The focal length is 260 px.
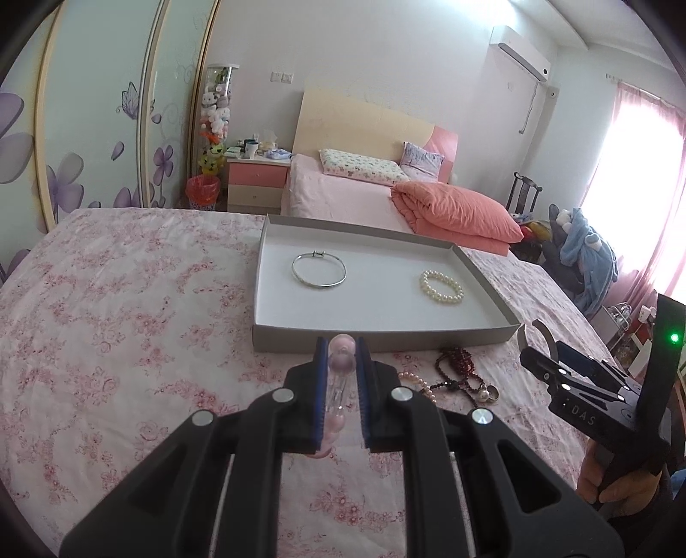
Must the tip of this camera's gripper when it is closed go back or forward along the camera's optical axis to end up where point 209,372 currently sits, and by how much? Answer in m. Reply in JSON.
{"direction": "forward", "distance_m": 0.057}

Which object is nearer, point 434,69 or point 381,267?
point 381,267

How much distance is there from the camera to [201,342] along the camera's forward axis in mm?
207

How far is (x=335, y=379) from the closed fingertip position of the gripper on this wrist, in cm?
1.8

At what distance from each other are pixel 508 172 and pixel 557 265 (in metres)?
1.502

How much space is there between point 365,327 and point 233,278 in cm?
15.8

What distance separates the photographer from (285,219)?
36.1 centimetres

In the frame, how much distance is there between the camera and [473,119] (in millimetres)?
2028

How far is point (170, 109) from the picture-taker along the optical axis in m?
1.158

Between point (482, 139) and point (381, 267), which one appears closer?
point (381, 267)

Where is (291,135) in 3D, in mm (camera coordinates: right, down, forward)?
(-415, -1191, 1917)

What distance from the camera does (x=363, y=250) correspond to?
0.397 meters

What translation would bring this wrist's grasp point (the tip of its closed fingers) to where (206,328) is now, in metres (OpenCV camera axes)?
(-0.126, 0.010, 0.090)

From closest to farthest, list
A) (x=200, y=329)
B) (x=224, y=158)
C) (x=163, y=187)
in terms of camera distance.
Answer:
(x=200, y=329) < (x=163, y=187) < (x=224, y=158)

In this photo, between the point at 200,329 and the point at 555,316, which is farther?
the point at 555,316

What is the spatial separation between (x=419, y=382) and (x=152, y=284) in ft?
0.981

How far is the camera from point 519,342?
0.629 ft

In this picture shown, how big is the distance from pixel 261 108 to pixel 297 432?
7.423ft

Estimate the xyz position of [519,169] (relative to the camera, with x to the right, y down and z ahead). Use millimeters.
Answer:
(2151, -1339, 2454)

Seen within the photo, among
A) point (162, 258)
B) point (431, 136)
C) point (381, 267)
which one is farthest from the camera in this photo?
point (431, 136)

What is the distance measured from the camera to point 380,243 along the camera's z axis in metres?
0.413

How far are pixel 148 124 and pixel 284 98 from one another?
3.689ft

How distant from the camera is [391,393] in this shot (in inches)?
2.88

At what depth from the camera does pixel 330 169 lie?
1.677 m

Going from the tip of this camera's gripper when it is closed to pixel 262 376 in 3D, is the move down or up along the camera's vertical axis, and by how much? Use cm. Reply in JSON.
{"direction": "down", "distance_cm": 4.5}

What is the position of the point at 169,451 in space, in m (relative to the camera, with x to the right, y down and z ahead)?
(-0.044, 0.044, 0.045)

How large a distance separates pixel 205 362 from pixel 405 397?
0.185 meters
